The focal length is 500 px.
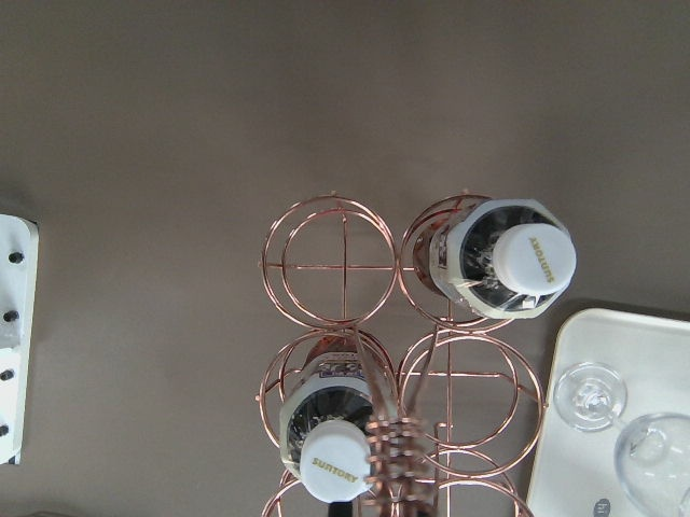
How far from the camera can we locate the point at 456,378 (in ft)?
1.584

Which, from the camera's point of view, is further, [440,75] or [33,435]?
[33,435]

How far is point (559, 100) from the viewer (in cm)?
45.1

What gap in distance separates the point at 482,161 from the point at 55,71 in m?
0.410

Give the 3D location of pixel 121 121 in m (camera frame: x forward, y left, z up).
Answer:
(0.474, 0.212, 0.133)

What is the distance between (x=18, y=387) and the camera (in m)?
0.493

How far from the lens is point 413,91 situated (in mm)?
457

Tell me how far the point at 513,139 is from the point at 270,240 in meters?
0.243

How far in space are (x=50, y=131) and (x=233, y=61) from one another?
7.48 inches

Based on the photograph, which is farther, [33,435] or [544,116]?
[33,435]

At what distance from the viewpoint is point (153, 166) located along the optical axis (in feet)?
1.565

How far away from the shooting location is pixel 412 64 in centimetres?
45.4

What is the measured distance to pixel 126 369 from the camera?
499 mm

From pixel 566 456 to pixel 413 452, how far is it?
0.396 metres

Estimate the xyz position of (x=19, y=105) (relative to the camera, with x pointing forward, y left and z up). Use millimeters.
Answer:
(478, 312, 150)

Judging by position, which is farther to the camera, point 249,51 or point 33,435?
point 33,435

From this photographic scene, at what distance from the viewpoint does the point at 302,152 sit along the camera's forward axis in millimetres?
468

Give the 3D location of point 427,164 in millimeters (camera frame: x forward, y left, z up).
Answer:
(463, -76, 90)

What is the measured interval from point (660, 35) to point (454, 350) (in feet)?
1.106

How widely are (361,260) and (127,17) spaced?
0.313 metres

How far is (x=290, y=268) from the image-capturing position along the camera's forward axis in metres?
0.480
